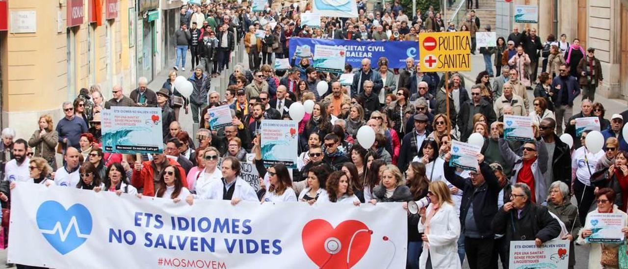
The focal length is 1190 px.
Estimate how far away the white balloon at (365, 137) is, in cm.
1421.9
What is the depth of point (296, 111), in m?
16.656
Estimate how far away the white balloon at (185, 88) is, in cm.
2051.6
